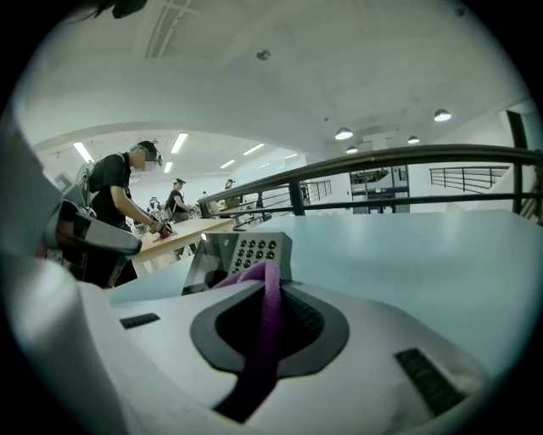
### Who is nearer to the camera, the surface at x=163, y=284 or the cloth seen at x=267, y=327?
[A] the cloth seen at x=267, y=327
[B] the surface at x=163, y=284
[A] the cloth seen at x=267, y=327

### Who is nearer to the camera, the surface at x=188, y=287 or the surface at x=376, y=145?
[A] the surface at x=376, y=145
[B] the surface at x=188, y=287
[B] the surface at x=188, y=287

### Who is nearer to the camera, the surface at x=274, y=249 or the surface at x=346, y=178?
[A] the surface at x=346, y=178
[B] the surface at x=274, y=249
[B] the surface at x=274, y=249

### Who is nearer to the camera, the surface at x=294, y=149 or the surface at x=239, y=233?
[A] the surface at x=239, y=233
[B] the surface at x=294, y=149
[A] the surface at x=239, y=233

